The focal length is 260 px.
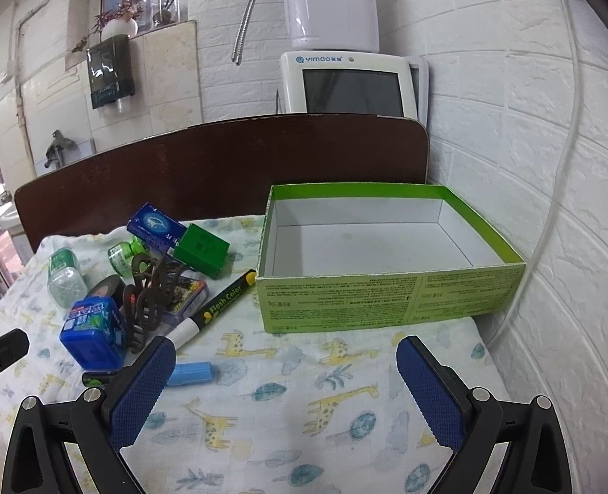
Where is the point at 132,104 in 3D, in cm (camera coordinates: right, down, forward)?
(-58.5, -51.3, 67.8)

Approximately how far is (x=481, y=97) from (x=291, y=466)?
42.8cm

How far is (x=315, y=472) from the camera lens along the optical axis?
12.6cm

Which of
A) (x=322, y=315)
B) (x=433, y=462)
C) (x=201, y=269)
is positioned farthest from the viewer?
(x=201, y=269)

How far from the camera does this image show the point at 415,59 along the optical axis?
331 millimetres

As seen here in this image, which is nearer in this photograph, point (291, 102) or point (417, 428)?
point (417, 428)

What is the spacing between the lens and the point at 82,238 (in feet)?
1.17

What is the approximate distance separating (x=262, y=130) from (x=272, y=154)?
3.8cm

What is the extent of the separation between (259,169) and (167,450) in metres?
0.35

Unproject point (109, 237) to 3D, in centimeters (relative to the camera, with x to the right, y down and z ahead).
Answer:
(-33.7, -2.1, 36.9)

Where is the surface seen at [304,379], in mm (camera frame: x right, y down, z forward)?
(1, 105, 191)

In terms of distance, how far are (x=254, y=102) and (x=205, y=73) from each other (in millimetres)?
201

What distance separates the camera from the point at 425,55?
0.33m

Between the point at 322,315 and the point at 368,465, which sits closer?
the point at 368,465

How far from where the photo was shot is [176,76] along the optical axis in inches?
26.14

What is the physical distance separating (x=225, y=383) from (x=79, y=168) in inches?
16.83

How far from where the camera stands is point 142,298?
206 millimetres

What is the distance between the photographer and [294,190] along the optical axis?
370 millimetres

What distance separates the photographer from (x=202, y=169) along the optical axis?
0.35m

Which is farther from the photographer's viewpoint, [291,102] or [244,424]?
[291,102]

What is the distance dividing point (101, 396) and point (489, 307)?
323 millimetres

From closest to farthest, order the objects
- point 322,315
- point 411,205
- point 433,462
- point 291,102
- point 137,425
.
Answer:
point 137,425 → point 433,462 → point 322,315 → point 291,102 → point 411,205

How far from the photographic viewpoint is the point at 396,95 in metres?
0.36
